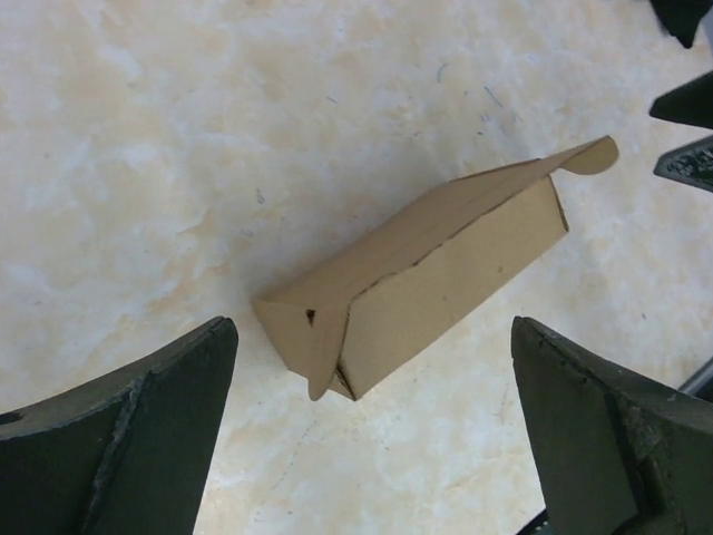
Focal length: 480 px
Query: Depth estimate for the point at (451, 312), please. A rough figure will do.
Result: ~26cm
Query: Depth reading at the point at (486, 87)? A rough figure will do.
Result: ~41cm
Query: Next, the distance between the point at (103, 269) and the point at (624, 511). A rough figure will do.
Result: ~27cm
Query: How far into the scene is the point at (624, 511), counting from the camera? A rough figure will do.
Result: ~8cm
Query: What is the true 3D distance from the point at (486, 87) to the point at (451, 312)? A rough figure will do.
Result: ~24cm
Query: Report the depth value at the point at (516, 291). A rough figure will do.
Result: ~40cm
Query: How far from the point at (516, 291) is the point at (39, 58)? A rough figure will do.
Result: ~36cm
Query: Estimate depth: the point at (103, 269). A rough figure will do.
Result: ~27cm
